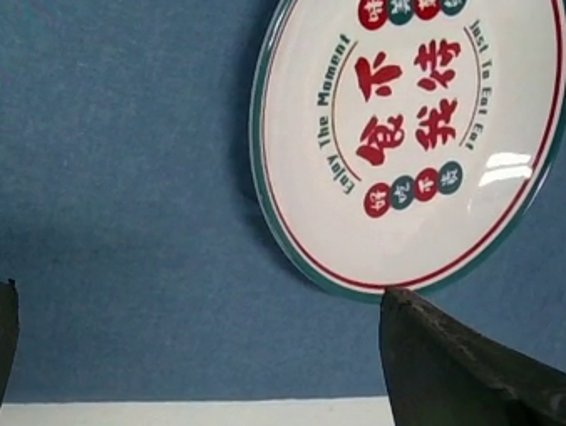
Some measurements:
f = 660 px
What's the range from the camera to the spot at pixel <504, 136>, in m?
The spot at pixel <504, 136> sits 0.378 m from the camera.
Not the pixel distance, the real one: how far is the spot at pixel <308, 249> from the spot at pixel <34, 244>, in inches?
The spot at pixel <308, 249> and the spot at pixel <34, 244> sit about 5.0 in from each other.
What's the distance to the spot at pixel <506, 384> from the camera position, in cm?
The z-distance from the camera to the spot at pixel <506, 384> is 9.0 cm.
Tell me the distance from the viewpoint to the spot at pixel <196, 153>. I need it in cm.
The spot at pixel <196, 153> is at a depth of 28.6 cm.
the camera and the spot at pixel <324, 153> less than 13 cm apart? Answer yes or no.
no
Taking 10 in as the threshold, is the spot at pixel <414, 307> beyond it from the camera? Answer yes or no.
no
